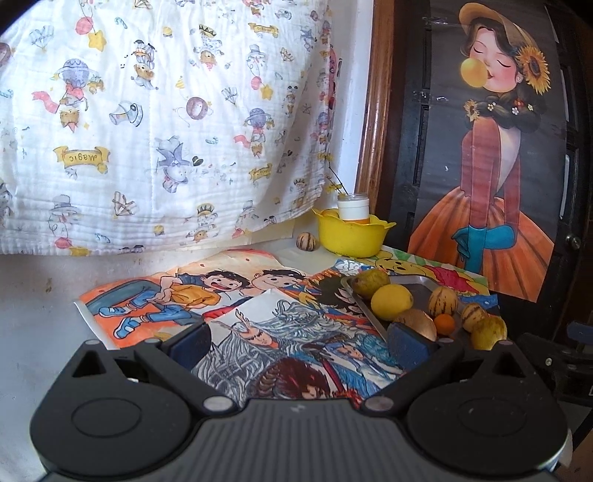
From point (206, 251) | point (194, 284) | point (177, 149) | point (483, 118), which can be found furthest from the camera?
point (483, 118)

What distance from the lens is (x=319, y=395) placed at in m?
0.21

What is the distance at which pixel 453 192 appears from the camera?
0.87 meters

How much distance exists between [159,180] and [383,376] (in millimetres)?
350

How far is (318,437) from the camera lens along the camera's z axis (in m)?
0.05

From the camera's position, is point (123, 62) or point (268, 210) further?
point (268, 210)

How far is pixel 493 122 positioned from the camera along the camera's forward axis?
0.73m

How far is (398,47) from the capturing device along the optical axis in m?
0.71

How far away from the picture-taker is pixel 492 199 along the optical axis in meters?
0.80

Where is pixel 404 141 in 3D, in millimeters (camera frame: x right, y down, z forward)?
(400, -439, 920)

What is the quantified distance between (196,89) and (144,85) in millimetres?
80

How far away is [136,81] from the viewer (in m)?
0.24

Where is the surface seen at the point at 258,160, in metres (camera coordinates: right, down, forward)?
(-0.069, -0.166, 0.449)

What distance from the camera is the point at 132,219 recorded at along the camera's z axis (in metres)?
0.29

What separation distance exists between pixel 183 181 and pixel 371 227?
0.44 m

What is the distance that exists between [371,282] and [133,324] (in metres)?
0.34

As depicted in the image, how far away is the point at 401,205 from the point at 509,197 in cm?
43.6

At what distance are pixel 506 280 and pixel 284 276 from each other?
2.859 feet

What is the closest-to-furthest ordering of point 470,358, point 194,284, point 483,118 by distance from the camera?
point 470,358 < point 194,284 < point 483,118

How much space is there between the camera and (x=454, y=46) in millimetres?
716

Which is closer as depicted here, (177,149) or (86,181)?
(86,181)

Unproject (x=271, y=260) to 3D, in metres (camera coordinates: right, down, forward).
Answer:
(-0.055, 0.008, 0.555)

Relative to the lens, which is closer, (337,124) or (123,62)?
(123,62)
